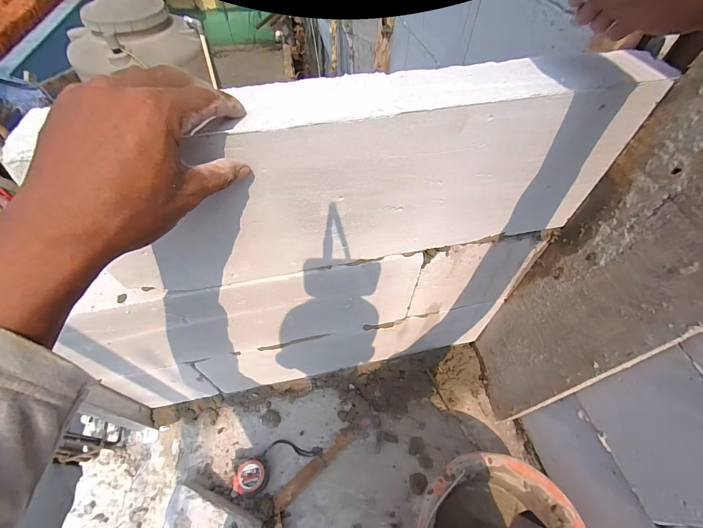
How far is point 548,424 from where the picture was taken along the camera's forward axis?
60.3 cm

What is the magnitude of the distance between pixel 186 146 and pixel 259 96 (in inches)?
3.14

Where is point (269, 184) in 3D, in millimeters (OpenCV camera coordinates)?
(-76, -73, 298)

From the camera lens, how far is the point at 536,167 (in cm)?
36.0

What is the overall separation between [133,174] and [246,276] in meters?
0.239

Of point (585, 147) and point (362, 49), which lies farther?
point (362, 49)

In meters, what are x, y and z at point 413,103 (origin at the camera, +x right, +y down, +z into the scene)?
(0.053, -0.137, 0.278)

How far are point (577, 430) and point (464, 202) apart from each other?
1.467ft

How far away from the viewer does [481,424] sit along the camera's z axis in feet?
2.383

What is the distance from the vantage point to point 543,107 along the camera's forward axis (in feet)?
0.979

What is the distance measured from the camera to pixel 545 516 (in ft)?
1.762

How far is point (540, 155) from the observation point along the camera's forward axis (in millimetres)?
348

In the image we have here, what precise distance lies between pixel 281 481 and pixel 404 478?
0.251 metres

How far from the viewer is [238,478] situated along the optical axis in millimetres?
621

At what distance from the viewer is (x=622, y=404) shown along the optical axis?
0.442 metres

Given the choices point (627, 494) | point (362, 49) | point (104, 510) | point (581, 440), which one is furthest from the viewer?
point (362, 49)

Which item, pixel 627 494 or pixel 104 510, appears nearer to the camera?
pixel 627 494

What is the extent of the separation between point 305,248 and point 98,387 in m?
0.461

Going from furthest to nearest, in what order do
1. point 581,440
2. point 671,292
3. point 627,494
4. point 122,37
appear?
1. point 122,37
2. point 581,440
3. point 627,494
4. point 671,292

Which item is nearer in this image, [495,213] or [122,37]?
[495,213]

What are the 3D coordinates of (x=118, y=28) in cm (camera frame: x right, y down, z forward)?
(-131.2, -132.2, 181.2)

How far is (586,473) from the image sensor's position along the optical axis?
0.532 m

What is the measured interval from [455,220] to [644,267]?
210mm
